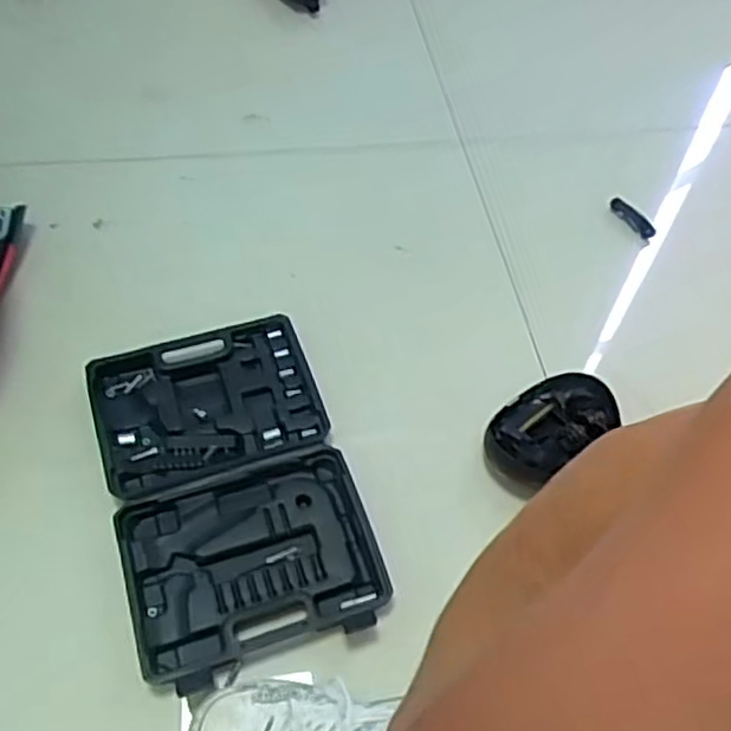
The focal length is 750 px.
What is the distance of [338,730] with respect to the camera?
1.985 ft

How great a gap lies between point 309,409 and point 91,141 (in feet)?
3.694

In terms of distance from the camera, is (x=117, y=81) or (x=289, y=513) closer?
(x=289, y=513)

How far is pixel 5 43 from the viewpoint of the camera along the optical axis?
142.6 centimetres

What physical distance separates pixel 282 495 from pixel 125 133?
1182 mm

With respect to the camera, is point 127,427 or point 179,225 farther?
point 179,225

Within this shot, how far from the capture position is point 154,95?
1.617m

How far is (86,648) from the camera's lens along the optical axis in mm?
754

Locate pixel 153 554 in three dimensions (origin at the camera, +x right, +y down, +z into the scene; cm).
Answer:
(-21.5, 19.1, 76.9)

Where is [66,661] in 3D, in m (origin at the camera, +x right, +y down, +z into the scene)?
(-0.290, 0.288, 0.742)

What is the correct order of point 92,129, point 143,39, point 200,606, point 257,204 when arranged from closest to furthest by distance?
point 200,606 < point 257,204 < point 143,39 < point 92,129

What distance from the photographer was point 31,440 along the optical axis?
89.7 centimetres

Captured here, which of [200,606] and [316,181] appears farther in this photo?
[316,181]

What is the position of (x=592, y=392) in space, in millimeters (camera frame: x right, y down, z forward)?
(264, 31, 862)

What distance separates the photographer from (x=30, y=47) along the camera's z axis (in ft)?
4.740

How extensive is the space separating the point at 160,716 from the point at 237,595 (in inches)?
4.85

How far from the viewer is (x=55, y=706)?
0.710 metres

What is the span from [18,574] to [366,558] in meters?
0.357

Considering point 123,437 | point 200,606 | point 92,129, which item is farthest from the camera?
point 92,129

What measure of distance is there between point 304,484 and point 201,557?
0.427 feet

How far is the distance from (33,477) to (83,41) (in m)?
0.973

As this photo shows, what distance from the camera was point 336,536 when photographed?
790 mm

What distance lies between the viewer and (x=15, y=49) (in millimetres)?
1440
